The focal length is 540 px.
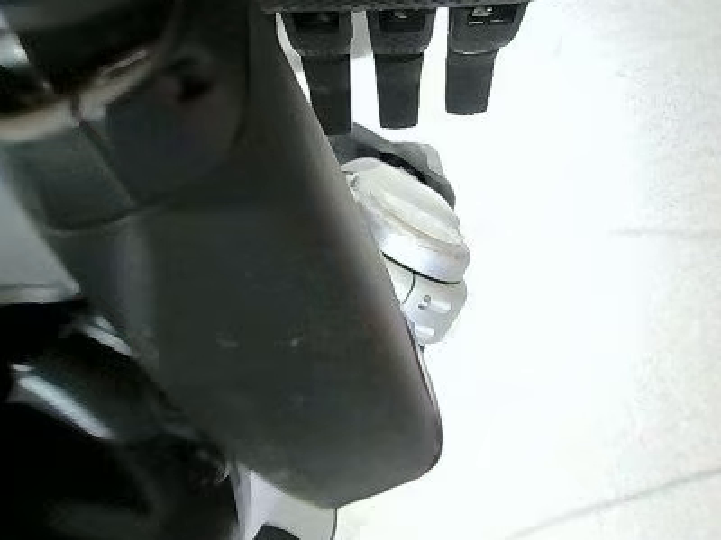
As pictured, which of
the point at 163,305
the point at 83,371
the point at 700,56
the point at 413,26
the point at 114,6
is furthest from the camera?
the point at 700,56

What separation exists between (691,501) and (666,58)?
49.6cm

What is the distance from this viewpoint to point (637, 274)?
0.618 meters

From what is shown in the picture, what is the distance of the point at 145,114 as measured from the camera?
5.0cm

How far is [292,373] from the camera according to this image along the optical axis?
0.083 m

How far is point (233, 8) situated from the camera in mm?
51

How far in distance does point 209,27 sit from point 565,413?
0.677 m

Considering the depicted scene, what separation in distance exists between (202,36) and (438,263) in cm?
22.5

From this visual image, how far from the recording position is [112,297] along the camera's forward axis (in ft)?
0.215

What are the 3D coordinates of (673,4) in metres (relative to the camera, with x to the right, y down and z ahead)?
(0.359, -0.305, 0.608)

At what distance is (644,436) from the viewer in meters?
0.631

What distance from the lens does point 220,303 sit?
6.9 cm

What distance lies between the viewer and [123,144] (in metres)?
0.051

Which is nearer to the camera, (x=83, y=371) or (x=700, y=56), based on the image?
(x=83, y=371)

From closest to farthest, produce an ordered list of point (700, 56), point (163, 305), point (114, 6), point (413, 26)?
point (114, 6) < point (163, 305) < point (413, 26) < point (700, 56)

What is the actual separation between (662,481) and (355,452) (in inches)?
25.80

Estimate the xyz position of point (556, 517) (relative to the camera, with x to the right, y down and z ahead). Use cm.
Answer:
(22.9, 28.8, 66.7)

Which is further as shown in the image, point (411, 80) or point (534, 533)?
point (534, 533)

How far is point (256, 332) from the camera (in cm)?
7.4

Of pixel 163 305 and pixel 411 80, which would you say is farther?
pixel 411 80

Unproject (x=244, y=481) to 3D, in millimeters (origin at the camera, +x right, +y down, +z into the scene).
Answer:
(-22, 40, 107)

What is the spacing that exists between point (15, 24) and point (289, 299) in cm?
4.2

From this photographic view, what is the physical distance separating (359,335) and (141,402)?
42 millimetres
